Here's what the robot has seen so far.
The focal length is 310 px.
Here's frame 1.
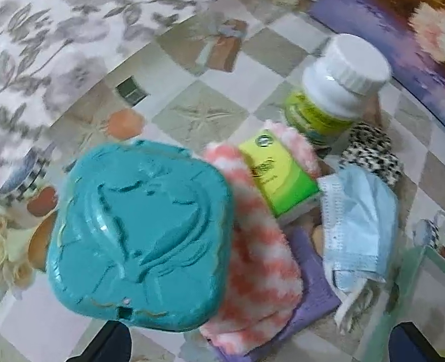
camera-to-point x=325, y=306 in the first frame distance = 7.5 inches
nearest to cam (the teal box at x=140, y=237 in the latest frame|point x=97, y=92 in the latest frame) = the teal box at x=140, y=237 in the latest frame
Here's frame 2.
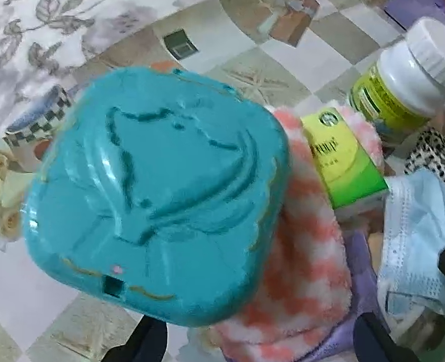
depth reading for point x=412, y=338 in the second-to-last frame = 3.0 inches
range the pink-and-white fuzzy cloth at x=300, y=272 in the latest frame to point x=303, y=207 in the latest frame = 1.1 inches
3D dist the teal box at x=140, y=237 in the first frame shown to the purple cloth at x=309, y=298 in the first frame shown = 4.9 inches
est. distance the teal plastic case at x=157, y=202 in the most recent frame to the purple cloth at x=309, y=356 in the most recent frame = 4.8 inches
